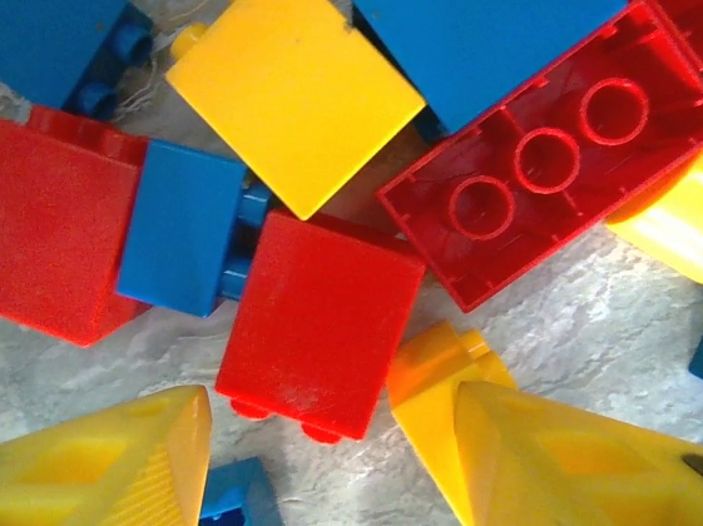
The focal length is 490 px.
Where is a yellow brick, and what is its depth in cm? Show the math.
Location: (285, 80)
Edge pixels: (222, 15), (365, 162)
Size in the image = sqrt((365 - 222)^2 + (162 - 15)^2) = 205 px
Physical size ≈ 3.8 cm
Distance = focal length * physical size / size in the image = 490 * 3.8 / 205 = 9.1 cm
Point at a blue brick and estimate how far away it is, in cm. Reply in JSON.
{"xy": [14, 5], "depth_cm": 10.8}
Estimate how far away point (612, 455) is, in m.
0.067
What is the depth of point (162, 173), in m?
0.095
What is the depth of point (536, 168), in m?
0.107
